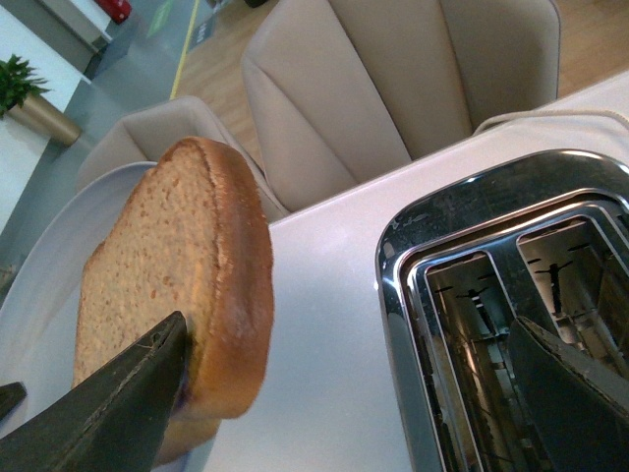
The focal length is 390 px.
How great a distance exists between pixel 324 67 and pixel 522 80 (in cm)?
31.6

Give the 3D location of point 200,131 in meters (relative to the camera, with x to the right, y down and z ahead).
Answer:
(-0.184, -0.177, 0.635)

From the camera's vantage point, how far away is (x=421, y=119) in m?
0.715

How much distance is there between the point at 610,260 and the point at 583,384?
0.156 meters

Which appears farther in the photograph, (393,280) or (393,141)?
(393,141)

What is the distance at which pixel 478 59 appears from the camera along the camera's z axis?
62.9 centimetres

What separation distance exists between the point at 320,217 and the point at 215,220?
0.475 metres

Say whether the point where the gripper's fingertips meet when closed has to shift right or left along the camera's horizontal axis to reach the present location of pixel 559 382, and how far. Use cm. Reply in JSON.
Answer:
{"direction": "right", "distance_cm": 4.4}

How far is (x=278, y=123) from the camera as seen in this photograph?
24.73 inches

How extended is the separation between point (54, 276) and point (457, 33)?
64.2 cm

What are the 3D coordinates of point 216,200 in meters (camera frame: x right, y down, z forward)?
(-0.027, -0.011, 0.109)

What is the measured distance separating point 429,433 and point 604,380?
0.133 meters

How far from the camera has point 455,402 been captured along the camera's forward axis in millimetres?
194

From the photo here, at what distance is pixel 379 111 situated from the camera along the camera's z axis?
2.293 ft

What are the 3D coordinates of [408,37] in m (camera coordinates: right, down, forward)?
(0.152, -0.328, 0.630)

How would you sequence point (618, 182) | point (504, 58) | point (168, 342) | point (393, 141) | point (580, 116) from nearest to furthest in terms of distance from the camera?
point (168, 342)
point (618, 182)
point (580, 116)
point (504, 58)
point (393, 141)

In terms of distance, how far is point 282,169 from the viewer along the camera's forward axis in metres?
0.628

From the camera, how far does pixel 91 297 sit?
0.626ft

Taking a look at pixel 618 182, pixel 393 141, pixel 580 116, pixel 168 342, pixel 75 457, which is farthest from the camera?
pixel 393 141

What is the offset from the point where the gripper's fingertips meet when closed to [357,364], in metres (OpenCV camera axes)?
(0.039, 0.114, 0.332)

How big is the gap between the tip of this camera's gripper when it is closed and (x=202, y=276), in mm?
39

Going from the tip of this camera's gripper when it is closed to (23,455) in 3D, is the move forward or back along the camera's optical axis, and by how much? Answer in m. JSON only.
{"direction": "back", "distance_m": 0.043}

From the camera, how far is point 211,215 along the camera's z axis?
10.7 centimetres

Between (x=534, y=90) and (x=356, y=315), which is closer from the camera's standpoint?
(x=356, y=315)

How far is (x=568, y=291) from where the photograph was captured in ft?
0.900

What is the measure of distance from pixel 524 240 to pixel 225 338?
0.610 feet

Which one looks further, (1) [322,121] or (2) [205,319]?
(1) [322,121]
